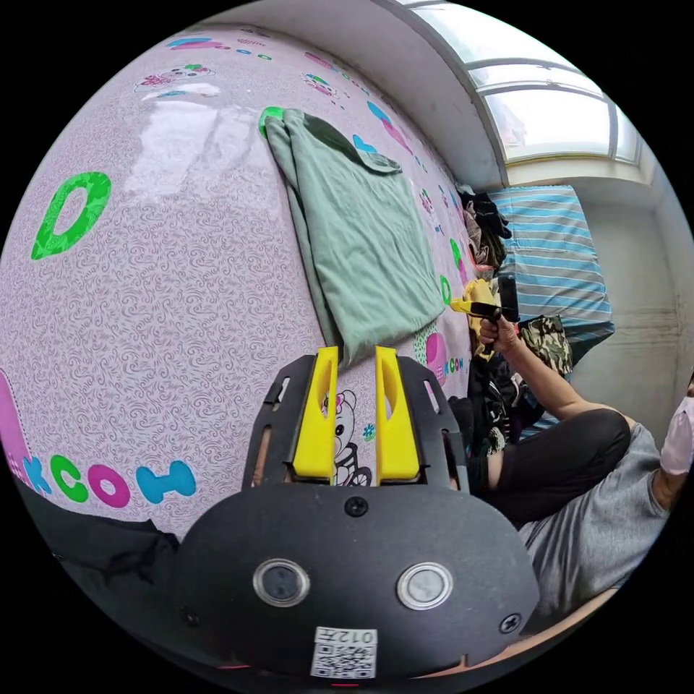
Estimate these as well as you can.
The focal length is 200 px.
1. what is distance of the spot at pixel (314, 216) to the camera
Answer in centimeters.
18.8cm
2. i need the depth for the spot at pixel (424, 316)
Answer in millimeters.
347mm
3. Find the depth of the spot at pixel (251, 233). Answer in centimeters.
15.5cm
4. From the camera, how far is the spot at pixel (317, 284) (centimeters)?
20.0cm
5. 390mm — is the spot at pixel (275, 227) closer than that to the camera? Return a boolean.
true
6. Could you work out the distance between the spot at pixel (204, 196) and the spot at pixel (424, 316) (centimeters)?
35.5cm
